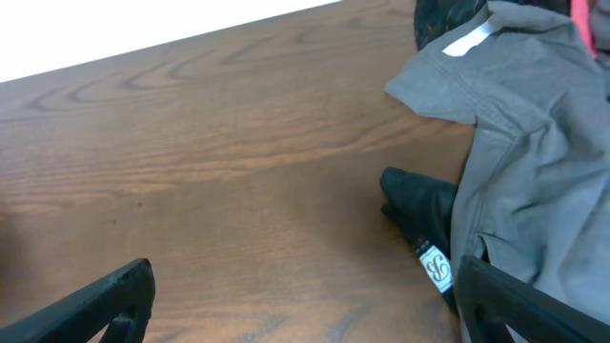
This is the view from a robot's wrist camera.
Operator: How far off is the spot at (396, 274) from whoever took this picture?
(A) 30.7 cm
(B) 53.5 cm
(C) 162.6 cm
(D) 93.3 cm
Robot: (A)
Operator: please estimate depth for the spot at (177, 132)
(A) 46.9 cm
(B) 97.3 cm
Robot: (A)
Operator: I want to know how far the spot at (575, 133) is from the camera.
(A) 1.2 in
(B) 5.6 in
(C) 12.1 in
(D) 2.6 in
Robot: (C)
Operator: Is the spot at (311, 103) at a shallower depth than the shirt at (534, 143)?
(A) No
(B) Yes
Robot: (A)
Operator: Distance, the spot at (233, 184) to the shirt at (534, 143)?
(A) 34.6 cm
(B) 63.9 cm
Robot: (A)
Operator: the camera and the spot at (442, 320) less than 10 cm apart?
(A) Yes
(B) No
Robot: (B)
